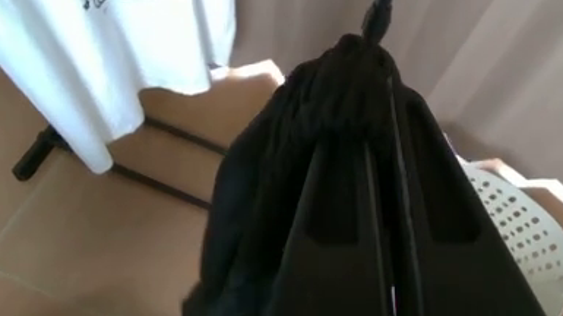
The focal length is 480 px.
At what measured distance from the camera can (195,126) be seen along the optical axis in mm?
1420

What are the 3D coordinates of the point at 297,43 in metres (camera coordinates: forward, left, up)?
(1.259, -0.045, 0.306)

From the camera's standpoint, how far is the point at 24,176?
4.348 feet

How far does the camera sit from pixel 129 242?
1.283 meters

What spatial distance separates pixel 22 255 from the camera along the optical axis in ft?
4.112

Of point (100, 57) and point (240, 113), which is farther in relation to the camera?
point (240, 113)

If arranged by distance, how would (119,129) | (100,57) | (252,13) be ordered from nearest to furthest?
(100,57) < (119,129) < (252,13)

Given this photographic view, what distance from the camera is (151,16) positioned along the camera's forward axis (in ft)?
2.861

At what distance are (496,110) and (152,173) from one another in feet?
3.093

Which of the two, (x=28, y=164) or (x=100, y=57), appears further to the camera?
(x=28, y=164)

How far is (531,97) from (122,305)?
1.118 m

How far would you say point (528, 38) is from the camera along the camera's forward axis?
0.968m

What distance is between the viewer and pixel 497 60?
1.061 meters

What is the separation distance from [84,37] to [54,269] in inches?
26.85

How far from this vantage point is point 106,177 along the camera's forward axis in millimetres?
1350

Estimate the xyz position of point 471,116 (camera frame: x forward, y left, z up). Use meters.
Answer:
(1.272, -0.531, 0.114)

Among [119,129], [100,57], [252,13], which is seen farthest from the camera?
[252,13]

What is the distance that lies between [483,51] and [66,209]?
1115 millimetres

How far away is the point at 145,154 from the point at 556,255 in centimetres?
108.6

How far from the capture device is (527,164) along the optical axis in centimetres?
134.4

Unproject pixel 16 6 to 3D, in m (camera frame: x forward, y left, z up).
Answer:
(0.687, 0.363, 0.210)

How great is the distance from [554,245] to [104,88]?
3.369 ft
